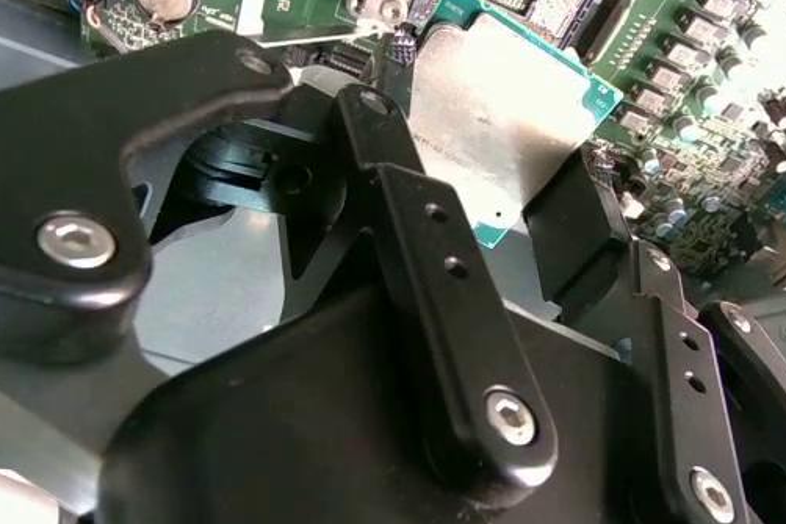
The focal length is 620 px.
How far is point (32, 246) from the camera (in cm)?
6.1
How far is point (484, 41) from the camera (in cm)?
14.1
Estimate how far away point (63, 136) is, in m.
0.073
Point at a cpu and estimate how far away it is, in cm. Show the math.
Pixel: (490, 107)
Endpoints: (417, 54), (554, 170)
Apparent size = √((554 − 417)² + (170 − 54)²) = 180 px
Actual size ≈ 4.4 cm
Distance = focal length × actual size ÷ apparent size = 620 × 4.4 ÷ 180 = 15.2 cm
